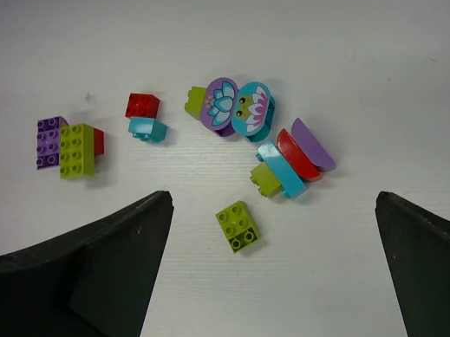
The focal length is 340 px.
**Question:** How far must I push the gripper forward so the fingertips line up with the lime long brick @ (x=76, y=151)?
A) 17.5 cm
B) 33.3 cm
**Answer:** A)

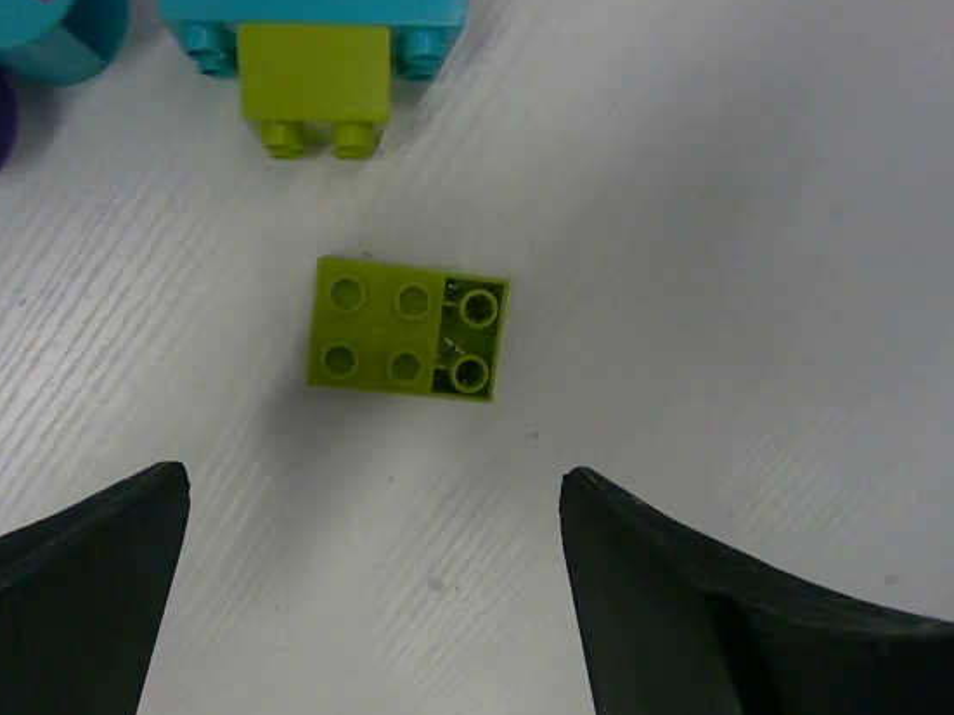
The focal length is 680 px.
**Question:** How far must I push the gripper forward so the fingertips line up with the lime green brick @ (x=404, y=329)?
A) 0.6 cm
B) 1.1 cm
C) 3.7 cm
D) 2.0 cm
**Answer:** C)

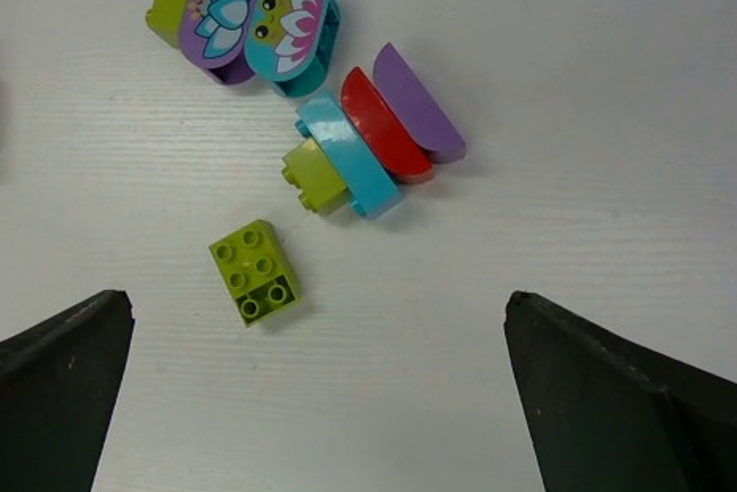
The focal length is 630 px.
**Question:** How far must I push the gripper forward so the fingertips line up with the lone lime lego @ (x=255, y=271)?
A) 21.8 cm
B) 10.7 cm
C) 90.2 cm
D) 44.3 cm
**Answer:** B)

